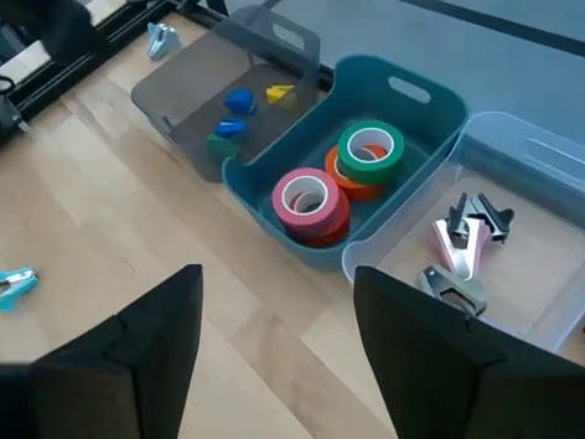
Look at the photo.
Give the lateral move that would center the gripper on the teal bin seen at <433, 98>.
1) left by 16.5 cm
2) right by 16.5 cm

2) right by 16.5 cm

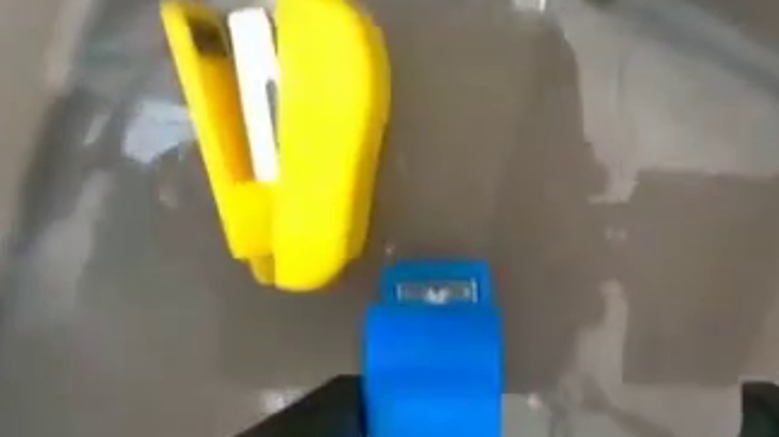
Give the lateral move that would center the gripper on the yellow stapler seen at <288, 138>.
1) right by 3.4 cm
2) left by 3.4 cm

2) left by 3.4 cm

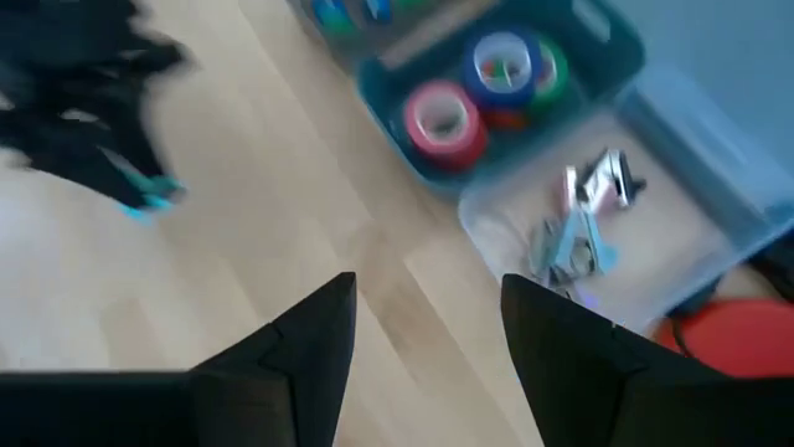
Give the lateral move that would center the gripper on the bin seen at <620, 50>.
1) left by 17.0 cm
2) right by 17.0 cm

2) right by 17.0 cm

